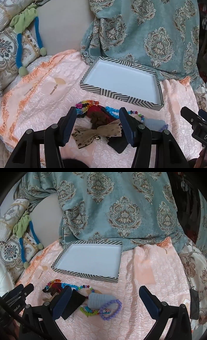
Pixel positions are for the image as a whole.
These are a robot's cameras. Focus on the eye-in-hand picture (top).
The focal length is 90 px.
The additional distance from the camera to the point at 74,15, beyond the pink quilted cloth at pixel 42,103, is 18.3 centimetres.
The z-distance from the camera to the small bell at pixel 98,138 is 19.8 centimetres.
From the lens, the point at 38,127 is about 19.1 centimetres away.
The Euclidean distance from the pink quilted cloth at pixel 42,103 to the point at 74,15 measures 55.9 centimetres.
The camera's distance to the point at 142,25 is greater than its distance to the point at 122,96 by 11.9 centimetres.
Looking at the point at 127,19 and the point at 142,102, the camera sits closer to the point at 142,102.
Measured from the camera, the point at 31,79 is 35.6 centimetres away.
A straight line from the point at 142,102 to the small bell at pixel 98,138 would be 19.1 centimetres long.
